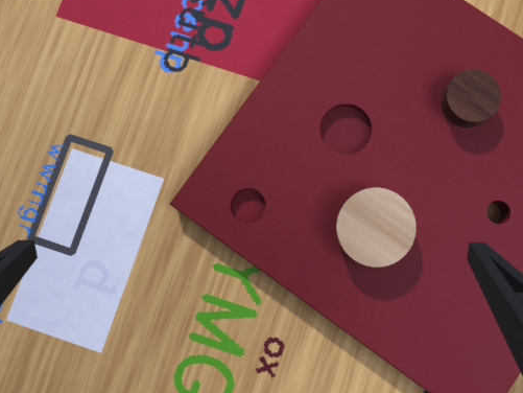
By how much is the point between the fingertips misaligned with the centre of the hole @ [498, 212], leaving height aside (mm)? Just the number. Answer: 81
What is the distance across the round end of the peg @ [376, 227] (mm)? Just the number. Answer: 27
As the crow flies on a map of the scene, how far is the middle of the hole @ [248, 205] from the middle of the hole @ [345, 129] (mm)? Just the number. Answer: 46
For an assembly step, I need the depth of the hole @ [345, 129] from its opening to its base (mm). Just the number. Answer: 4
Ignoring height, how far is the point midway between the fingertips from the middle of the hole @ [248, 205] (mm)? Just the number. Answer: 20
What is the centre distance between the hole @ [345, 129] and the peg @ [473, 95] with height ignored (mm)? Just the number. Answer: 46
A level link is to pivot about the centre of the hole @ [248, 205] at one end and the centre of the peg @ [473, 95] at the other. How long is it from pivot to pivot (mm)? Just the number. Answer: 90
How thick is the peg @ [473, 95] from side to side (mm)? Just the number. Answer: 19
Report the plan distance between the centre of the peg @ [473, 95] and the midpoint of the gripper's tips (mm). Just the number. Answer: 88
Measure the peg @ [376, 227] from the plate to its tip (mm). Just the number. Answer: 12
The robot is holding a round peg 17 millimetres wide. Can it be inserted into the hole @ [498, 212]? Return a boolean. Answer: false
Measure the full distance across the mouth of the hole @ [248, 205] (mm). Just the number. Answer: 13
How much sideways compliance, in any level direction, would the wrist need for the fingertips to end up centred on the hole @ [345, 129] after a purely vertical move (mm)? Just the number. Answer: 50
